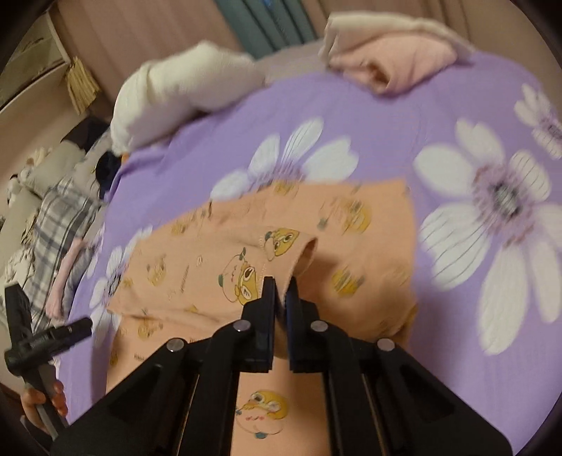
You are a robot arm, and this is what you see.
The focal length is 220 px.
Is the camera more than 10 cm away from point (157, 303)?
Yes
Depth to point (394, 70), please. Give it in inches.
It's about 8.3 in away.
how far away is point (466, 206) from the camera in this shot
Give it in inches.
About 5.8 in from the camera.
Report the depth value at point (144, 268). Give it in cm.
It's roughly 26.2 cm from the lens.
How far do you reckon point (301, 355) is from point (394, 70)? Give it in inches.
It's about 13.4 in.
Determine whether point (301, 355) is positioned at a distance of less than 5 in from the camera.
Yes
